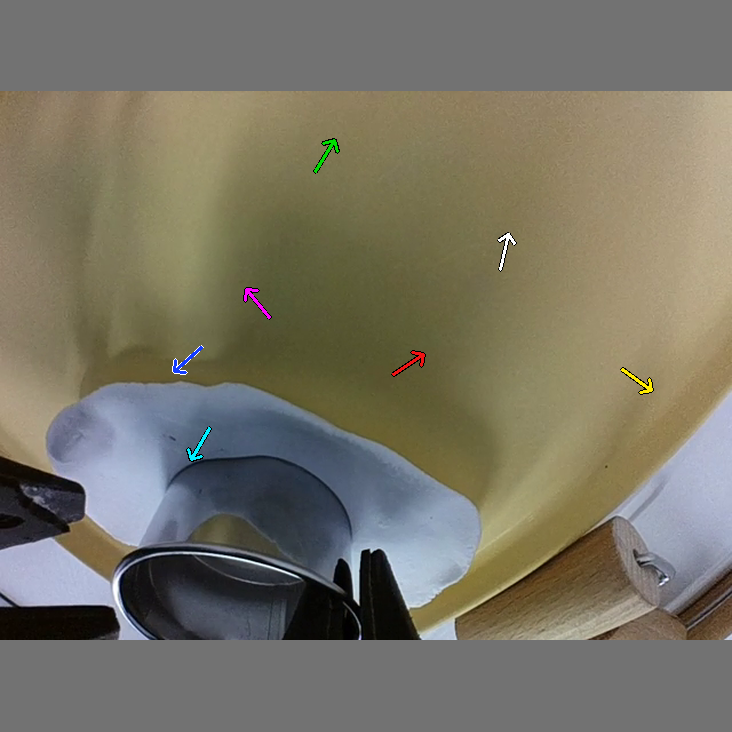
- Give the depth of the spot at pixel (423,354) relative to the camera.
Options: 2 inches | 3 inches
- 3 inches
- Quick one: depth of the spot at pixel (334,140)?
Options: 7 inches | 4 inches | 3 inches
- 3 inches
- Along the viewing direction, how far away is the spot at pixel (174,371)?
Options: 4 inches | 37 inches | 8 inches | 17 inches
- 4 inches
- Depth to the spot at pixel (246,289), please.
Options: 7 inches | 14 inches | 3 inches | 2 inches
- 3 inches
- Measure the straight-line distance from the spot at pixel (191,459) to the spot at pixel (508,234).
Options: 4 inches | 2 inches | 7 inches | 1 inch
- 4 inches
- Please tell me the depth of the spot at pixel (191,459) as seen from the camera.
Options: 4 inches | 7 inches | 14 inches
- 4 inches
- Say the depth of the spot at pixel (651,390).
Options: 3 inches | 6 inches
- 3 inches
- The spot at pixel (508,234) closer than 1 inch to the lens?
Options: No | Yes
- No
